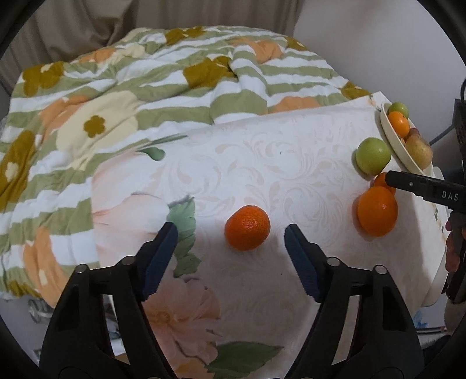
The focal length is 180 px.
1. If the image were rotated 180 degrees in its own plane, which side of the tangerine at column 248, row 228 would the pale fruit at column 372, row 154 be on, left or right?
left
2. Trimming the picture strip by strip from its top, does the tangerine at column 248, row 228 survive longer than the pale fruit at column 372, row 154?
yes
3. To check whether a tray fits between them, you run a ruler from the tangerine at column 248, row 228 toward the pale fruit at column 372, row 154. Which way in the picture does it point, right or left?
right
